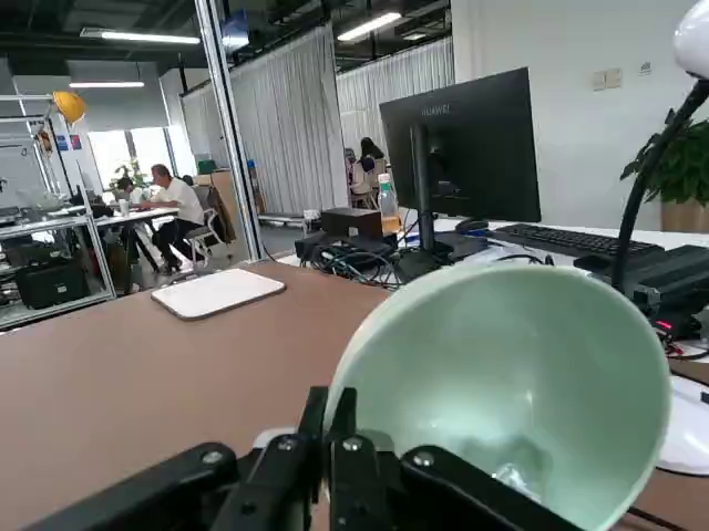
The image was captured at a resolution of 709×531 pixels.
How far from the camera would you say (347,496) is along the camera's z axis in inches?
3.21

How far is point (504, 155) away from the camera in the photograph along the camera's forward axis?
94.6 cm

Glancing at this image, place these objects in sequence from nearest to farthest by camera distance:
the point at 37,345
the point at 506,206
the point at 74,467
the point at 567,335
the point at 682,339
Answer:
1. the point at 567,335
2. the point at 74,467
3. the point at 682,339
4. the point at 37,345
5. the point at 506,206

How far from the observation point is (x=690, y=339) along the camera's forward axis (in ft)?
1.849

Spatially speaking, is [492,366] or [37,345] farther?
[37,345]

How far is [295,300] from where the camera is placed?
35.57 inches

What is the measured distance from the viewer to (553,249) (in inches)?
40.36

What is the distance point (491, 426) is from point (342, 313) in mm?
608

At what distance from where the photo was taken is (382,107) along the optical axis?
123.5 centimetres

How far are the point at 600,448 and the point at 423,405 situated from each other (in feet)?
0.237

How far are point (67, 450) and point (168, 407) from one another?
11.4cm

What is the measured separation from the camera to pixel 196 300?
0.969 m

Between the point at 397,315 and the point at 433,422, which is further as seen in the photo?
the point at 433,422

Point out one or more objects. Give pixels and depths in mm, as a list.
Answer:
- small bowl (504, 387): 196 mm

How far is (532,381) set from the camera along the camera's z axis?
19.1 centimetres

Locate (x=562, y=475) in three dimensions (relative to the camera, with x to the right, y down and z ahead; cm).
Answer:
(8.6, 8.5, 17.7)

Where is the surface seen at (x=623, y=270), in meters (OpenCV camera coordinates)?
(0.251, -0.001, 0.401)

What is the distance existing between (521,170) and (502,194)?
7.7 centimetres
